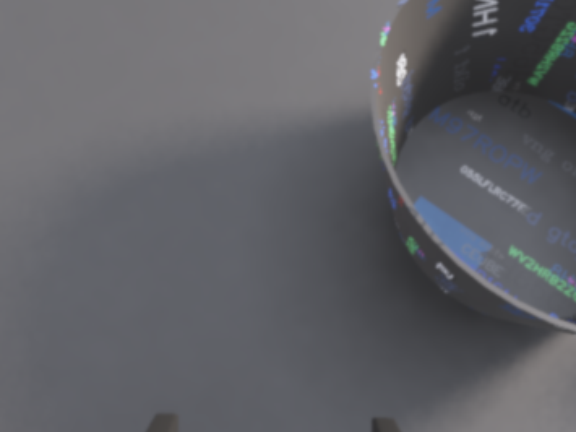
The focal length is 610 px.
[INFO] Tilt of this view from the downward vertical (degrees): 21
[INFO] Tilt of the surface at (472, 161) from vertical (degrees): 90
